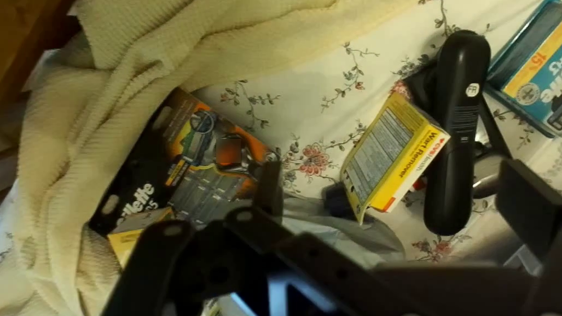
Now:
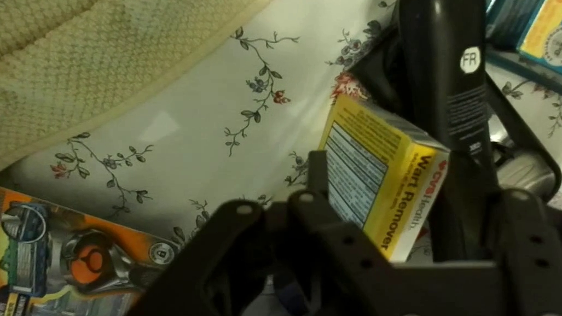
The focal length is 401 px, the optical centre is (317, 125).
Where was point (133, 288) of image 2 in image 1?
[247, 175]
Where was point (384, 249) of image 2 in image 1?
[400, 177]
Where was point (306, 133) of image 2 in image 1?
[369, 110]
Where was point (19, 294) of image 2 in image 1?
[185, 161]
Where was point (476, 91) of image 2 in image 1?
[473, 108]
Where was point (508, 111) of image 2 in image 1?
[492, 125]
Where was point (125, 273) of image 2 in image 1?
[246, 165]
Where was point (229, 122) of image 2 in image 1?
[327, 93]
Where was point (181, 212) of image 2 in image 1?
[283, 139]
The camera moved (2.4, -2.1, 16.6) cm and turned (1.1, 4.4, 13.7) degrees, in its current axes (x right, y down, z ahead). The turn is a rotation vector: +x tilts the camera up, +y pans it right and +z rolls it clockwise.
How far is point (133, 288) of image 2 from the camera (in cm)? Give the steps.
In image 1: (247, 175)
Lens distortion: small
Corrected for the turn = (247, 175) rotated by (-1.1, -4.4, -13.7) degrees = (230, 203)
Parallax in x = 230 - 133 = 97 px
Pixels from centre = 230 - 317 = -87 px
Depth = (focal length * move right - pixels from centre * move ahead) / parallax = (401 * 2.4 - (-87) * 16.6) / 97 = (962.4 - (-1444.2)) / 97 = 2406.6 / 97 = 24.8 cm
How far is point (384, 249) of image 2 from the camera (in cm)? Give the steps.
In image 1: (400, 177)
Lens distortion: small
Corrected for the turn = (400, 177) rotated by (-1.1, -4.4, -13.7) degrees = (379, 167)
Parallax in y = 167 - 249 = -82 px
Pixels from centre = 167 - 125 = 42 px
Depth = (focal length * move down - pixels from centre * move ahead) / parallax = (401 * (-2.1) - 42 * 16.6) / (-82) = (-842.1 - 697.2) / (-82) = -1539.3 / (-82) = 18.8 cm
